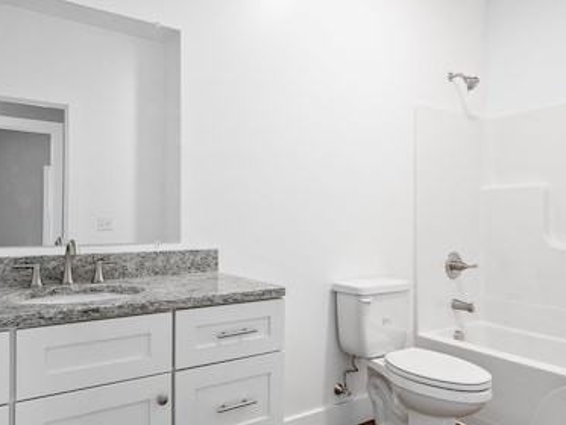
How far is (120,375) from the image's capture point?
1.20 m

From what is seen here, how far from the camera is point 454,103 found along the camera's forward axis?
10.0 feet

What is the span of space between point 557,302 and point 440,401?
133cm

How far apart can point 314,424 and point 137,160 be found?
1561 millimetres

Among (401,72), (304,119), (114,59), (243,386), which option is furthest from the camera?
(401,72)

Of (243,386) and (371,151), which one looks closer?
(243,386)

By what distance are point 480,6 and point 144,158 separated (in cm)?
263

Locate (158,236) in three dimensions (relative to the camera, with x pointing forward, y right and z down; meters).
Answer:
(1.84, -0.51, 0.10)

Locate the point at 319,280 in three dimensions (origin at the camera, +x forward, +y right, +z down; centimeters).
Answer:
(234, 18, 35)

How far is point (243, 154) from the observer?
210 cm

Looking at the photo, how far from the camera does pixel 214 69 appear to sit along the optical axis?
2.03 m

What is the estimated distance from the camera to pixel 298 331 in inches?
88.5

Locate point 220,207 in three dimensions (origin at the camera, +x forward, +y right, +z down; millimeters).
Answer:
(2016, -281, -20)

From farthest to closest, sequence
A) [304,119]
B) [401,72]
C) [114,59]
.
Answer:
[401,72], [304,119], [114,59]

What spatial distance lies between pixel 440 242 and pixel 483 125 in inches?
36.3

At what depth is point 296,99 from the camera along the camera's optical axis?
7.52ft

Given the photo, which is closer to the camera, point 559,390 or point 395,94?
point 559,390

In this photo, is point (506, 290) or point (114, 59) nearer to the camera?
point (114, 59)

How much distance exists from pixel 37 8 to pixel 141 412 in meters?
1.43

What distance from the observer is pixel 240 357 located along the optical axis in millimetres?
1430

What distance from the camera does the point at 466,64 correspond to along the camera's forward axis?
10.3 feet

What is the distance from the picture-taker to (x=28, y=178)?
5.28 feet

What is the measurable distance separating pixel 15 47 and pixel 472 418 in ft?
8.96
